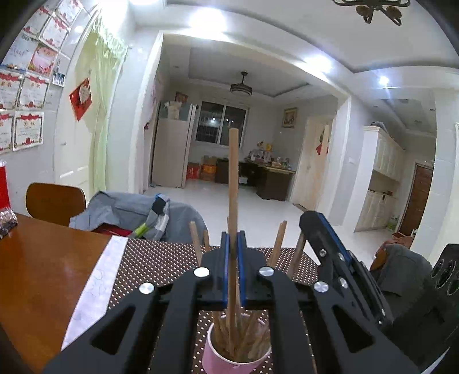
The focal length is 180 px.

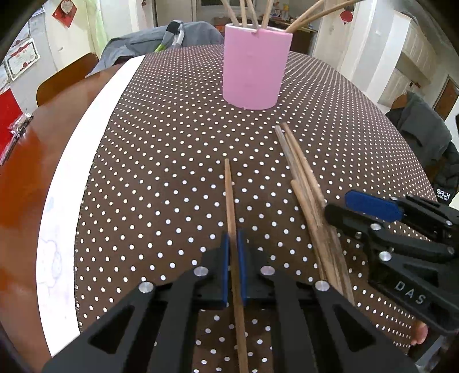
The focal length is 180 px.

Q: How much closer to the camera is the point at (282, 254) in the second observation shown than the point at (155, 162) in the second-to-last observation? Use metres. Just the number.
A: 3.08
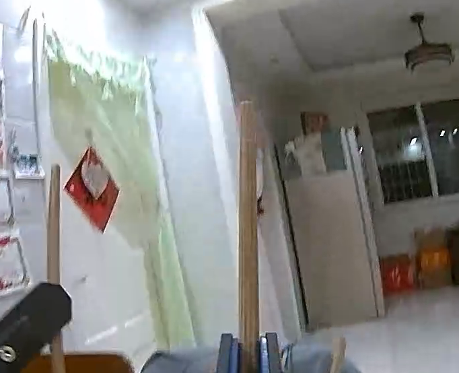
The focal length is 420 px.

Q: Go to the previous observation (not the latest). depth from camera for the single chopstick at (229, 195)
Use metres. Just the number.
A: 0.14
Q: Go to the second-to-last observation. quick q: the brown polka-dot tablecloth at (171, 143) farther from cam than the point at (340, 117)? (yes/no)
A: No.
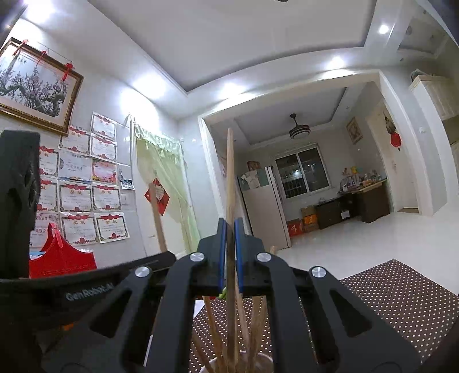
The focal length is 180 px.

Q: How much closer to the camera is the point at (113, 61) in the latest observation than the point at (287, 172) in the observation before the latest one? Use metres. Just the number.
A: 2.49
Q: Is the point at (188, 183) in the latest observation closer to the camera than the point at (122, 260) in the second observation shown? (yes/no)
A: No.
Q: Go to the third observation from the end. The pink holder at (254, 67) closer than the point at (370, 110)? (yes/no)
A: Yes.
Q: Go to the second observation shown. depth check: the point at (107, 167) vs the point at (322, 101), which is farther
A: point at (322, 101)
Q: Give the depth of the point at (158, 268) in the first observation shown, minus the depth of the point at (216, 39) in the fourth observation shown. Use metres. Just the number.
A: -1.01
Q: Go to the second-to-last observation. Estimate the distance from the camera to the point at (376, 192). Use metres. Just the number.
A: 4.35
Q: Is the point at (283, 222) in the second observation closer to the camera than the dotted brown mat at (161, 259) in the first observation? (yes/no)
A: Yes.
